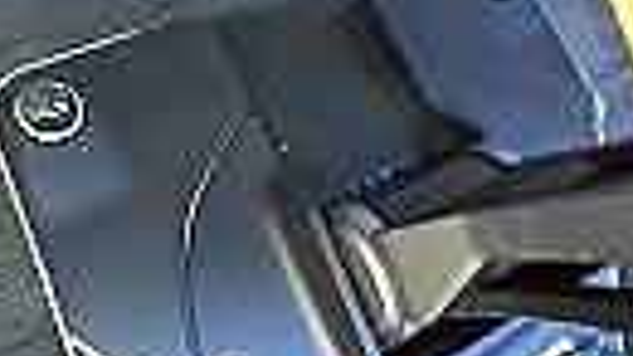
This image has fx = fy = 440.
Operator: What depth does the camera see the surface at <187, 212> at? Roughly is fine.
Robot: Approximately 39 cm.
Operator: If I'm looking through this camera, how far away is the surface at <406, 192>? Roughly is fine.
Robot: Approximately 37 cm.
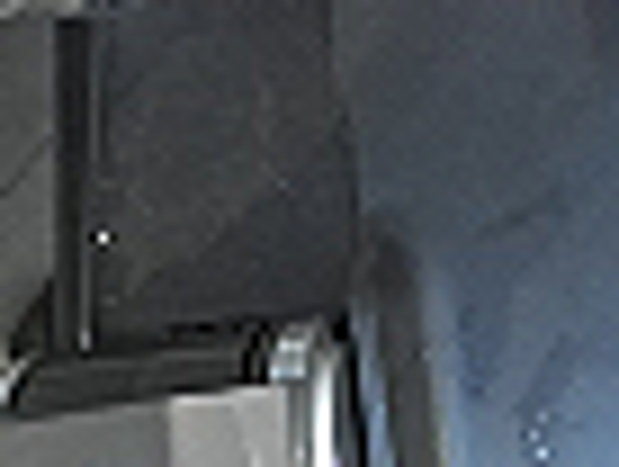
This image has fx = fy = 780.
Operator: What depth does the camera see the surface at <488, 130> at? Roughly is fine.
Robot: Approximately 42 cm.
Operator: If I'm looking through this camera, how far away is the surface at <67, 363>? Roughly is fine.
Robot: Approximately 37 cm.
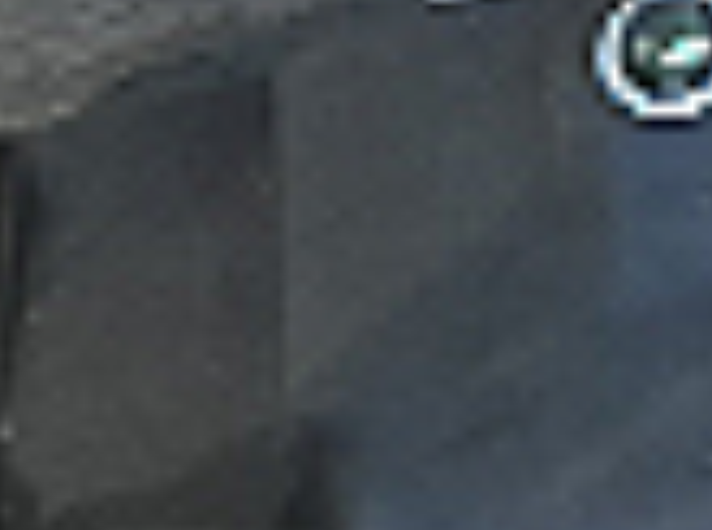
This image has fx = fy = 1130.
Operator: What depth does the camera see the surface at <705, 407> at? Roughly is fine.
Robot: Approximately 42 cm.
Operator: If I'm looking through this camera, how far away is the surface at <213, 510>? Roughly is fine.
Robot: Approximately 51 cm.
